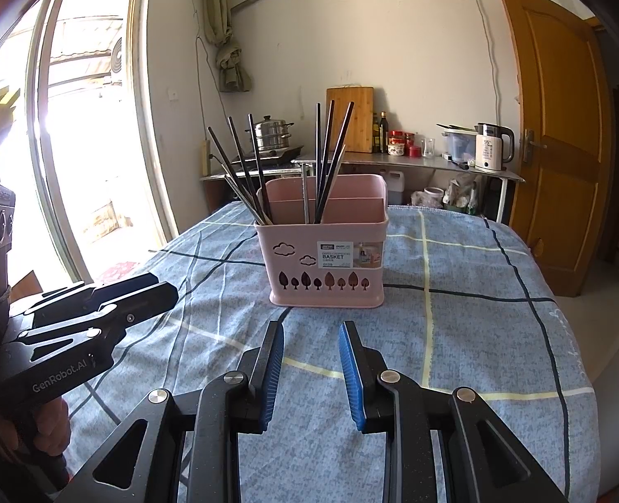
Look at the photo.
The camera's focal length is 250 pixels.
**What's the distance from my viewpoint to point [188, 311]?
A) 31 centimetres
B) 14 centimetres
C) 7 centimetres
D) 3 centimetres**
A)

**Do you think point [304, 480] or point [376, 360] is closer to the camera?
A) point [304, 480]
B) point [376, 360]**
B)

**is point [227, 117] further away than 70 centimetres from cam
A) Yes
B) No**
A)

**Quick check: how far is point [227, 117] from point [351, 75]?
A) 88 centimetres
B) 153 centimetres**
A)

